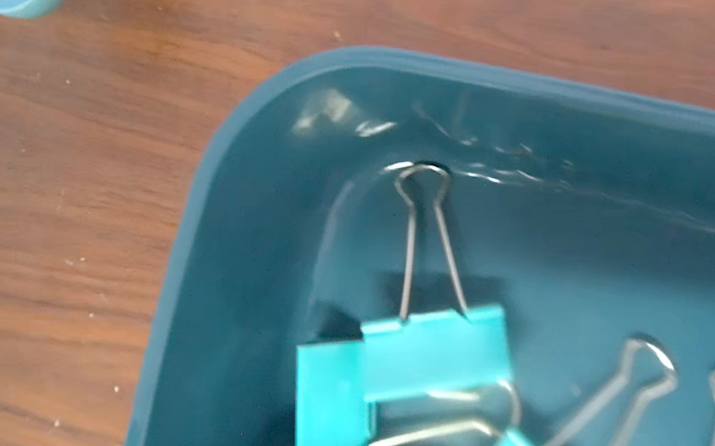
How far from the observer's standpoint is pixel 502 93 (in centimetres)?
13.1

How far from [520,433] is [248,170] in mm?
128

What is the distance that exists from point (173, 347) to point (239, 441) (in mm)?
48

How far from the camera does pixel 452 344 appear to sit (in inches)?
6.93

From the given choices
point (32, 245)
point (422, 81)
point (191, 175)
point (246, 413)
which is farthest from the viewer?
point (32, 245)

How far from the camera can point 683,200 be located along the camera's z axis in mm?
159

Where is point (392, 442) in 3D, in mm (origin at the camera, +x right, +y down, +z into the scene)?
(15, 79, 191)

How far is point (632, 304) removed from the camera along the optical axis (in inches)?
6.62

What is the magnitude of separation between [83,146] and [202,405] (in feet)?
0.463

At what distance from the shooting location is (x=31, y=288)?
25.6 cm

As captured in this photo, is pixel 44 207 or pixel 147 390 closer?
pixel 147 390

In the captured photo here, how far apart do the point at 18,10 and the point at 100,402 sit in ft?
0.492

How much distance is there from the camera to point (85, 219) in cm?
25.1

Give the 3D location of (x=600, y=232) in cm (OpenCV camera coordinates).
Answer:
(9.4, 0.3, 17.5)

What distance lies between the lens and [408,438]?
18.9 cm

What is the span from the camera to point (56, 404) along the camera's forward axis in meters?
0.245

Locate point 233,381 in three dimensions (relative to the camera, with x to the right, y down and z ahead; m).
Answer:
(-0.040, 0.051, 0.182)

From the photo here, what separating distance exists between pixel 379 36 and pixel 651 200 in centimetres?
13.1

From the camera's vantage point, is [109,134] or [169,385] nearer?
[169,385]

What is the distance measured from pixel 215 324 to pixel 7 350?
0.135 meters

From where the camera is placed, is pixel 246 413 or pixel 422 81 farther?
pixel 246 413

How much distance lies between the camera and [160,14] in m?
0.252

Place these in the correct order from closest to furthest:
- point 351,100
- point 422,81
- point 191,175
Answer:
point 422,81 < point 351,100 < point 191,175
